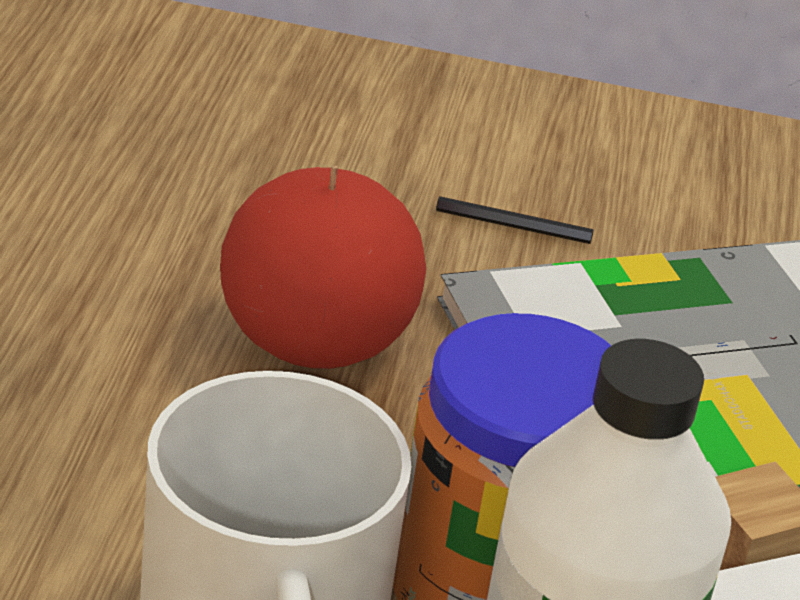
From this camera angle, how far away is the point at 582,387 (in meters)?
0.652

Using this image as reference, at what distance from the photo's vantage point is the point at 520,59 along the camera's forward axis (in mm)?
1166

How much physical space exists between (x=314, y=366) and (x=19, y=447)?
0.400 feet

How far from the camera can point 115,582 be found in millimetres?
700

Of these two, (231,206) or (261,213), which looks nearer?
(261,213)

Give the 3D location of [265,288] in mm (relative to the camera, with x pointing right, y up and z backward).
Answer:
(-53, 4, -769)

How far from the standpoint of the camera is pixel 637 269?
873 mm

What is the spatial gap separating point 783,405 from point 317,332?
0.195 metres

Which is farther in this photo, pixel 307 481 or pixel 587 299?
pixel 587 299

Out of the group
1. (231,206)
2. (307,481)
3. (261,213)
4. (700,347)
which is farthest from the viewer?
(231,206)

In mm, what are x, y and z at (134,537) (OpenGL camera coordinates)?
(-97, -87, -720)

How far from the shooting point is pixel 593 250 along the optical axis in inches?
35.67

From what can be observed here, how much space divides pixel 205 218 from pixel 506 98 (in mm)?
197

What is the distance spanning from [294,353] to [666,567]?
254 millimetres

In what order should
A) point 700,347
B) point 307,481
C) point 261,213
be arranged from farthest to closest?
point 700,347 > point 261,213 > point 307,481

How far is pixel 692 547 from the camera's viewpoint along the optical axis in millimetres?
569

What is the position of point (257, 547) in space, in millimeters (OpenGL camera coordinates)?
(-44, -77, -611)

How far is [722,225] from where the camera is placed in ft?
3.070

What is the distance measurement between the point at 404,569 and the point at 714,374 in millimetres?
192

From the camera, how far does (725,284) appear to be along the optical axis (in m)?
0.872

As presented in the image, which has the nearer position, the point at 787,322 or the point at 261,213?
the point at 261,213

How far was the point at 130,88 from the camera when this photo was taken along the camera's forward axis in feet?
3.198

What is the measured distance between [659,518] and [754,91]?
63.0cm
